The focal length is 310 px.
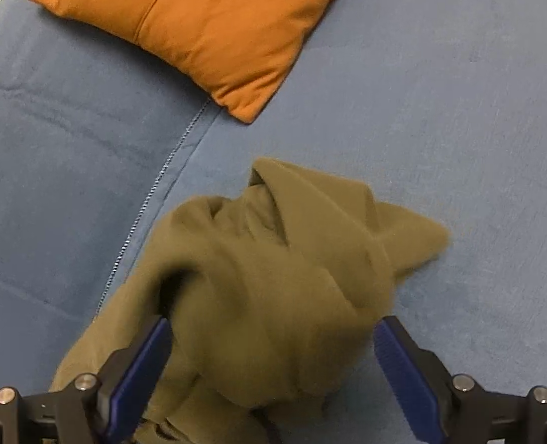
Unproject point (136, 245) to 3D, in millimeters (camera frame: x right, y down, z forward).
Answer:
(-202, 34, 425)

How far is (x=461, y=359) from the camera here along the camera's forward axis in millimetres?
169

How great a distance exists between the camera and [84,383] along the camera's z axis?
2.63 inches

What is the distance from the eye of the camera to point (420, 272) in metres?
0.212

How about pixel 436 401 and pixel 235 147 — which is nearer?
pixel 436 401

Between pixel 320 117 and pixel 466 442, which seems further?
pixel 320 117

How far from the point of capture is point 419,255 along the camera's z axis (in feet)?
0.615

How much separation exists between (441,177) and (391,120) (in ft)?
0.270

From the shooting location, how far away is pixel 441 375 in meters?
0.075

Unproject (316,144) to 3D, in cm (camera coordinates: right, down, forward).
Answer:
(4.6, -8.2, 32.0)

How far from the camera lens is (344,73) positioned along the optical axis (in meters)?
0.342

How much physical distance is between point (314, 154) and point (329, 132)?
0.030m

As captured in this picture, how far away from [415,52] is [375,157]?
156 mm

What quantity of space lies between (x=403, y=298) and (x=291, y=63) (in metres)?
0.341

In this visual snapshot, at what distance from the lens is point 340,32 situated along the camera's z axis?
38.1cm

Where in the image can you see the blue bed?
(494, 140)

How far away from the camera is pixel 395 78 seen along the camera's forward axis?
297 mm

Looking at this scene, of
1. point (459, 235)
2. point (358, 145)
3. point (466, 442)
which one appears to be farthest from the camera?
point (358, 145)
